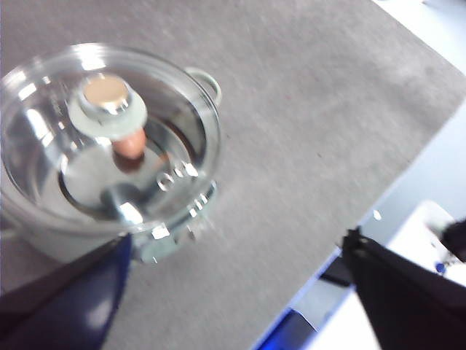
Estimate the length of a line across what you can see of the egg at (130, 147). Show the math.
Actual size ≈ 3.8 cm
Endpoints: (117, 153), (146, 140)
Size in the image = √((146 − 117)² + (153 − 140)²) = 32 px
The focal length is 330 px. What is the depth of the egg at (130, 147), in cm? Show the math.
Distance = focal length × actual size ÷ size in the image = 330 × 3.8 ÷ 32 = 39.2 cm
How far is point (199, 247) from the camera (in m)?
0.455
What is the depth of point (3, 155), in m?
0.322
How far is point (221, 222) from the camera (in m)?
0.481
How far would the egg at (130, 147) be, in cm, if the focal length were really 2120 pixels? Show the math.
Distance = focal length × actual size ÷ size in the image = 2120 × 3.8 ÷ 32 = 251.8 cm
